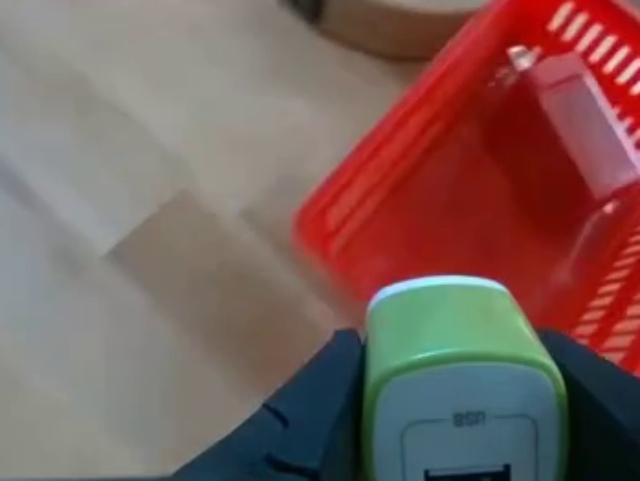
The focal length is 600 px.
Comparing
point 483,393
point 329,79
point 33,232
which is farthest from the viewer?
point 329,79

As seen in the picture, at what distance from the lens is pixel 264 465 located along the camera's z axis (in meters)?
0.062

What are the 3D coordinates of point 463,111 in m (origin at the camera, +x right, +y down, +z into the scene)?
(0.060, -0.054, 0.244)

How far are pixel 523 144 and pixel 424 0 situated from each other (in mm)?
68

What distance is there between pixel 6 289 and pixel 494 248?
179 mm

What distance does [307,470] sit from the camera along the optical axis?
6.1cm

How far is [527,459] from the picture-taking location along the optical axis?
79mm

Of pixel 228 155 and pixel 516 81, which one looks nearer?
pixel 516 81

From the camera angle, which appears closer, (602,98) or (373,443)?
(373,443)

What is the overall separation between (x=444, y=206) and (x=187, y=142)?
0.105 metres

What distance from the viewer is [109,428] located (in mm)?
209

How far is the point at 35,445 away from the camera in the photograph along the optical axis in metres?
0.206

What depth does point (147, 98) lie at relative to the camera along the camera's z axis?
246 mm

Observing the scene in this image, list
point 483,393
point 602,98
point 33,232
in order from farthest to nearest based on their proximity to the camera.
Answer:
point 33,232
point 602,98
point 483,393

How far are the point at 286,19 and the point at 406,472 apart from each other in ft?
0.732

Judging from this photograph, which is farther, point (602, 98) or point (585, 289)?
point (585, 289)

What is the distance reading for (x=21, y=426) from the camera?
20.7 cm

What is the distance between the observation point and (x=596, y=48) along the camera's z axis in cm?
22.5

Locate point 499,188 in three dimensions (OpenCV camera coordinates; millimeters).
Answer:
(76, -22, 243)

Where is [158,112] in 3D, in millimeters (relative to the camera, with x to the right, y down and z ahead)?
(-62, -50, 244)

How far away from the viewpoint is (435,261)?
0.232 m

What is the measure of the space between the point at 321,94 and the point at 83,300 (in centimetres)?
12.1
